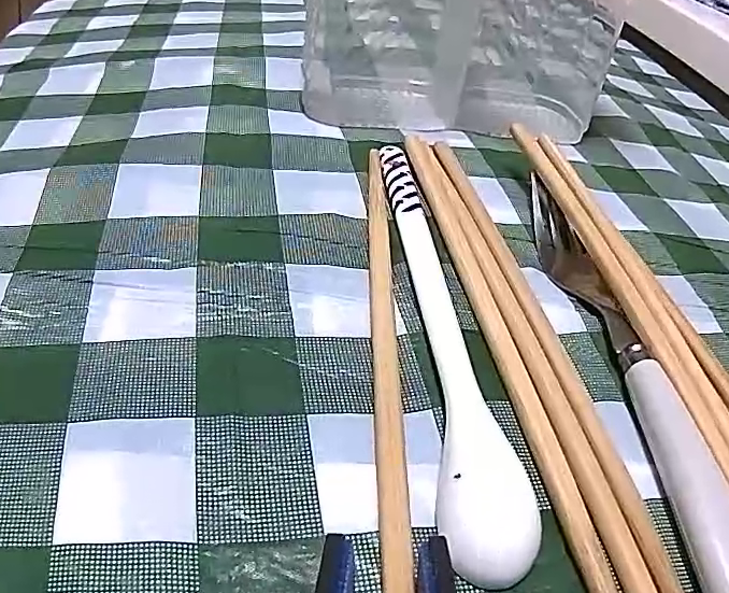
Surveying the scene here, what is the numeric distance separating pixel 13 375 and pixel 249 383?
0.205 feet

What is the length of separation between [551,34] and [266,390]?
21.7 centimetres

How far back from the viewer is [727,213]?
283mm

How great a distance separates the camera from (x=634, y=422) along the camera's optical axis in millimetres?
167

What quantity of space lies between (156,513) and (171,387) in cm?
3.6

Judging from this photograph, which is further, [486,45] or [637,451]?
[486,45]

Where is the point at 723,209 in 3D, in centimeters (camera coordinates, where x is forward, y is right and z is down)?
(28.4, 17.1, -4.7)

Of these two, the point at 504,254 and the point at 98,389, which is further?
the point at 504,254

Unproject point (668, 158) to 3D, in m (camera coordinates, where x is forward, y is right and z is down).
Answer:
(0.323, 0.160, -0.078)

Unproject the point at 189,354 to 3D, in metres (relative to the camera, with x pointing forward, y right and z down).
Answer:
(0.166, -0.045, 0.014)

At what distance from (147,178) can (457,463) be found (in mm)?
159

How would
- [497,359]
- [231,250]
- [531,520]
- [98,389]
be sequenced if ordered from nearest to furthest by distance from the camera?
1. [531,520]
2. [98,389]
3. [497,359]
4. [231,250]

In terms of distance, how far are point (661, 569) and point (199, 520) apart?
10.2 cm

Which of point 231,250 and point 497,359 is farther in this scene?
point 231,250

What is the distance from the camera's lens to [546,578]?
12.7 cm

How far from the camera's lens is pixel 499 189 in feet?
0.841

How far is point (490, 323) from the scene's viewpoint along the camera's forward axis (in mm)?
183

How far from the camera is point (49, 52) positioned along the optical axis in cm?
34.2

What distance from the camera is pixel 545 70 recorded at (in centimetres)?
29.0

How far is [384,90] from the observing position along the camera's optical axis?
11.12 inches

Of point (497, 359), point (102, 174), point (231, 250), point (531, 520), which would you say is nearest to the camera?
point (531, 520)

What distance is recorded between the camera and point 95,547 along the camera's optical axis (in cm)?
12.0

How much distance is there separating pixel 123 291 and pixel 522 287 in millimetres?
119
